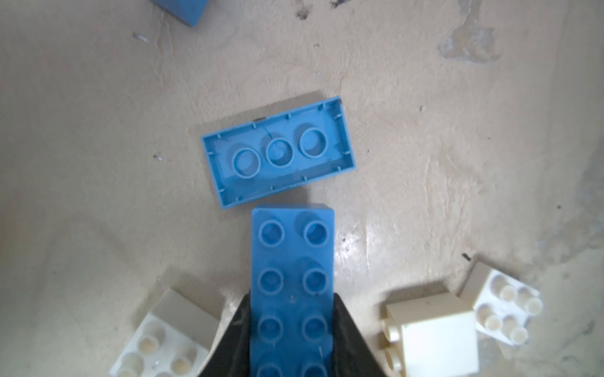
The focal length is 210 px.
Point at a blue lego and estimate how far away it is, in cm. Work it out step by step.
Position in the image: (284, 151)
Edges: (211, 173), (348, 133)
Size in pixels = √((348 - 211)² + (173 - 133)²) = 143 px
True size ≈ 6.4 cm
Depth = focal length × true size / size in pixels = 210 × 6.4 / 143 = 9.4 cm
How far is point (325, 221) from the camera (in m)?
0.08
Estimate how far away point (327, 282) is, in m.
0.08
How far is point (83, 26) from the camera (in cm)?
9.7
